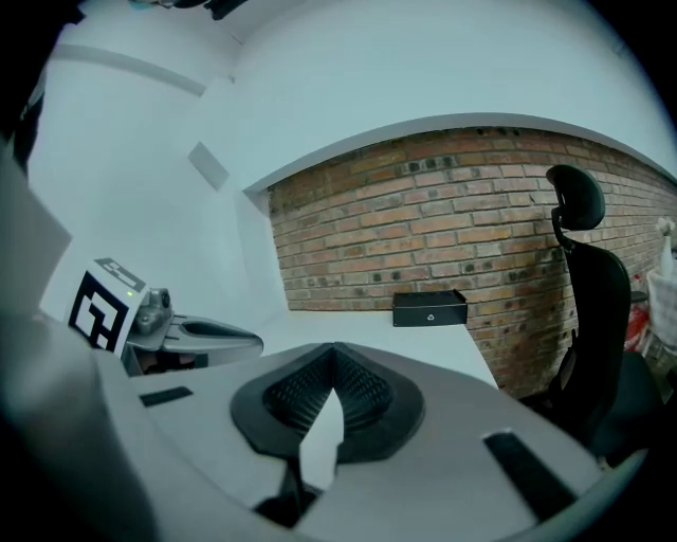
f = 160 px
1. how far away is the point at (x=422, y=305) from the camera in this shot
47.6 cm
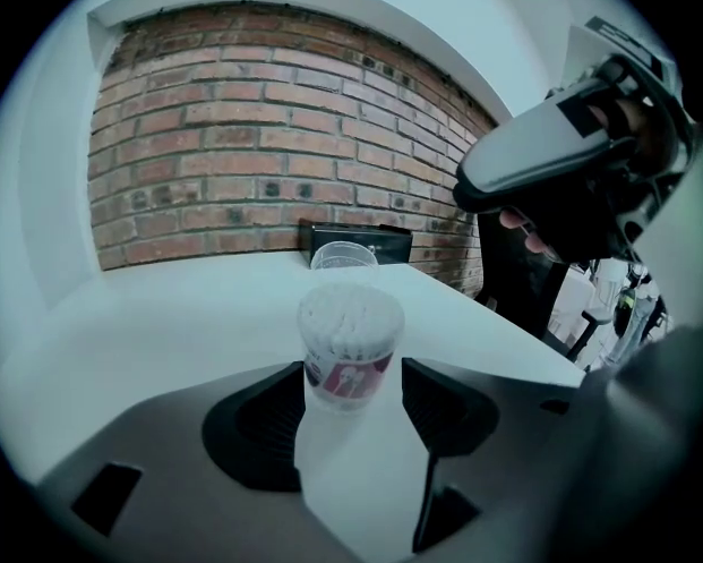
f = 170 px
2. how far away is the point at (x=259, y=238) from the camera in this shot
37.0 cm
